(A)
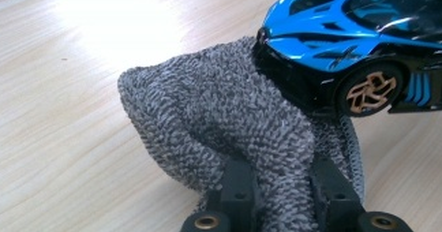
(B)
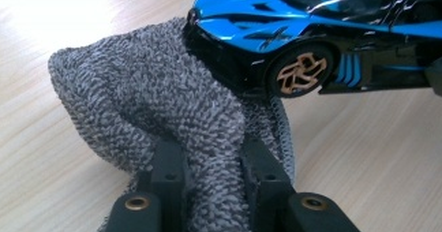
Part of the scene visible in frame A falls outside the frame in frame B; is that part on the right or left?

left

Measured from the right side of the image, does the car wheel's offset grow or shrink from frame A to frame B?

grow

